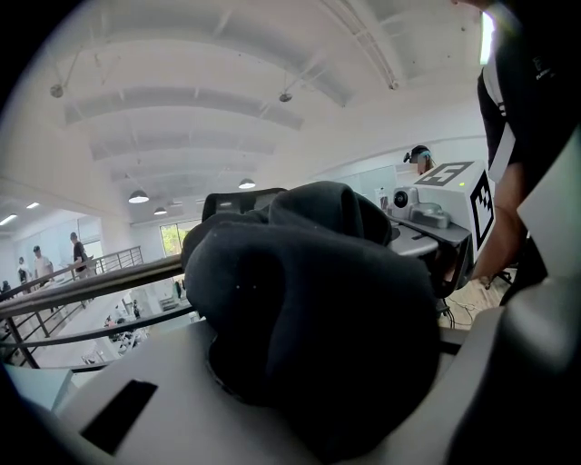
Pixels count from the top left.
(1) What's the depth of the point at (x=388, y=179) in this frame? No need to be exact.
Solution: Approximately 3.5 metres
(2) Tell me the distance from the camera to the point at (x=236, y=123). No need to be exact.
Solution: Approximately 2.8 metres
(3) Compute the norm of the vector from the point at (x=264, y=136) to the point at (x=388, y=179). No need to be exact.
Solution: Approximately 3.9 metres
